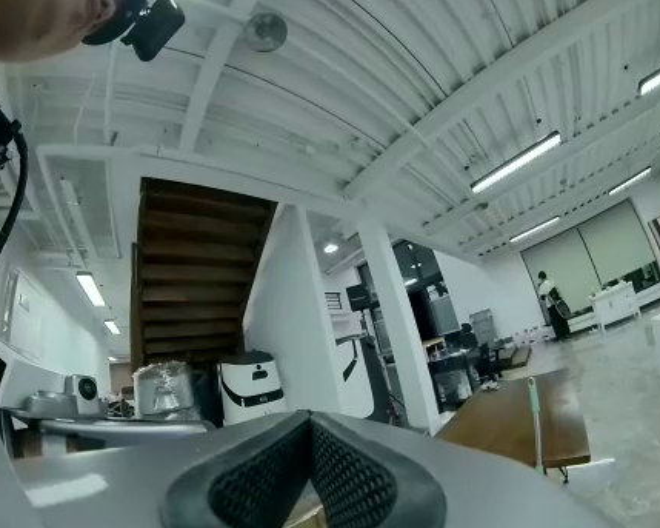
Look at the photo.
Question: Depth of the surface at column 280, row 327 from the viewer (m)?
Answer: 2.31 meters

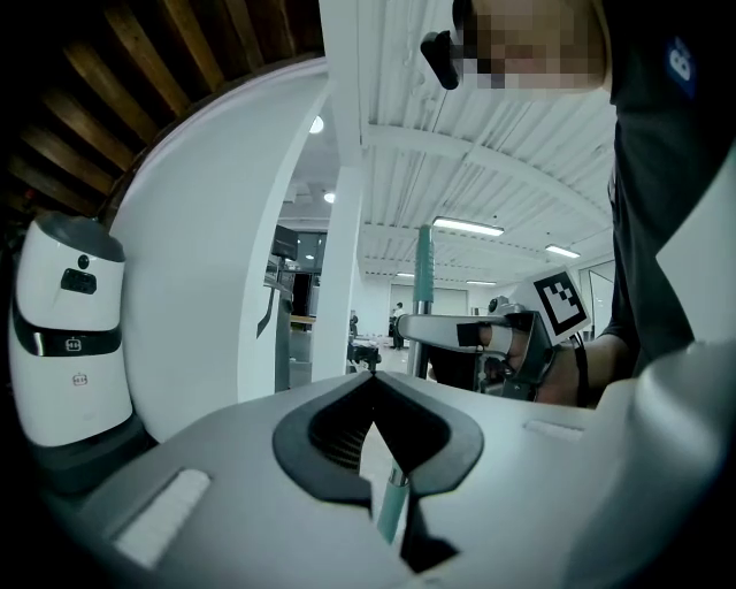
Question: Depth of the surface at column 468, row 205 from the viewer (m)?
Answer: 2.26 meters

